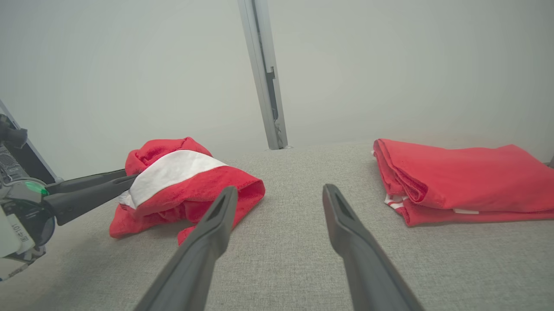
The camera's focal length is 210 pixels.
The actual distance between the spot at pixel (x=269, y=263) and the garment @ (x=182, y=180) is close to 5 inches.
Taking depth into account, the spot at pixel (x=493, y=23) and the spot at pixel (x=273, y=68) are 23 inches apart.
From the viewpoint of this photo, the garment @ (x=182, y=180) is 9 inches away.
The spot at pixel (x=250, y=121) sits 28 inches from the camera.
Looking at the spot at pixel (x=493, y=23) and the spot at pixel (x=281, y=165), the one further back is the spot at pixel (x=493, y=23).
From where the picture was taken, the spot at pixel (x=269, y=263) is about 8 inches away.
